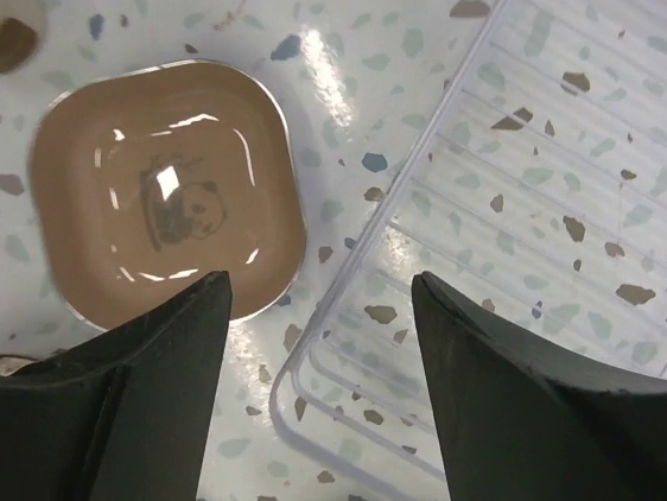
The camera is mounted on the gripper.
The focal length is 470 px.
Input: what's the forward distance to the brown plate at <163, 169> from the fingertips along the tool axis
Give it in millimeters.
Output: 126
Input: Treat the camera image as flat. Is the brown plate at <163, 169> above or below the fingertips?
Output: above
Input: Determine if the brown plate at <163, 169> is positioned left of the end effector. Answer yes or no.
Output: yes
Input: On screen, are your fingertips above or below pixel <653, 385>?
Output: above
